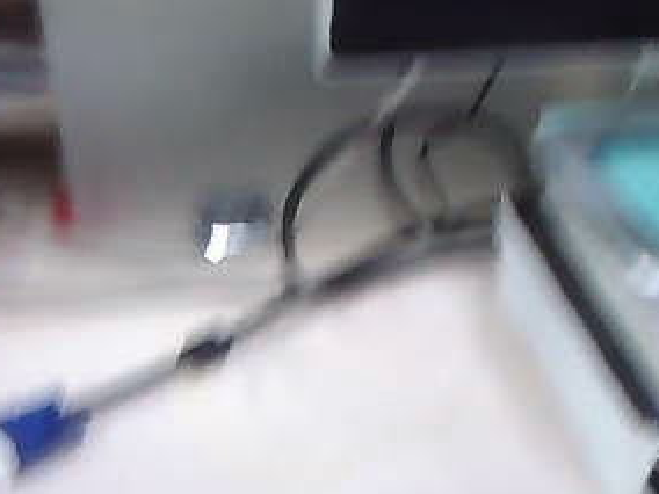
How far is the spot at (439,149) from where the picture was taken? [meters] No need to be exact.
Around 0.60 meters.
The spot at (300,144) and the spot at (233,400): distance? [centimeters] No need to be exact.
roughly 16 centimeters
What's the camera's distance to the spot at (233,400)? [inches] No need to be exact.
The camera is 19 inches from the spot at (233,400).
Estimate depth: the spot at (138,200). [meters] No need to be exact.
Approximately 0.59 meters.
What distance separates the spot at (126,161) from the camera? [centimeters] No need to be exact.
Close to 58 centimeters.
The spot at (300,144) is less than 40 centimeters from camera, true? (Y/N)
N.
